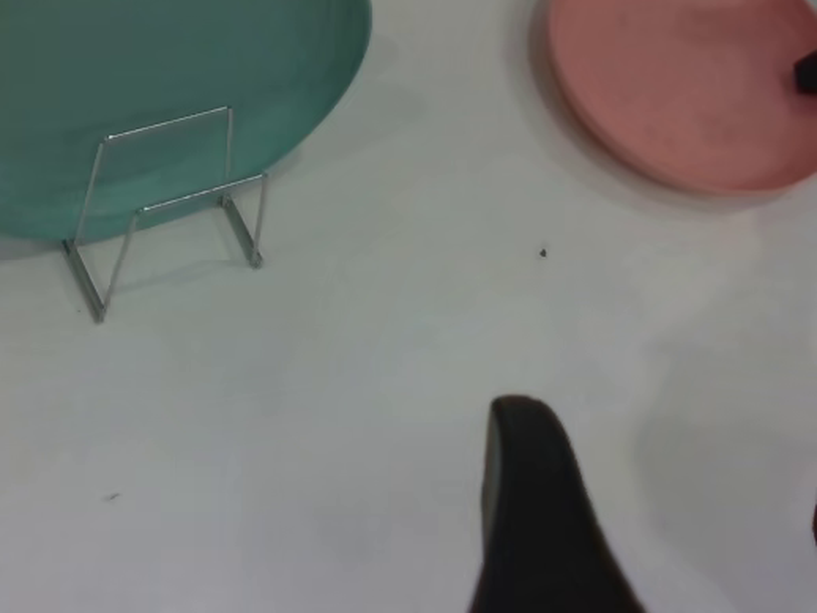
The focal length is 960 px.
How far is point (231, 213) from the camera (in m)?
0.506
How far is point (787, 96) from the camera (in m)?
0.618
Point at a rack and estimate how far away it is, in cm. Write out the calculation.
Pixel: (100, 298)
Endpoints: (62, 243), (267, 172)
Apparent size = √((267 - 62)² + (243 - 172)²) = 217 px
True size ≈ 10.8 cm
Distance from the camera = focal length × true size / apparent size = 960 × 10.8 / 217 = 47.8 cm
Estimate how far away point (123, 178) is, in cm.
46.6
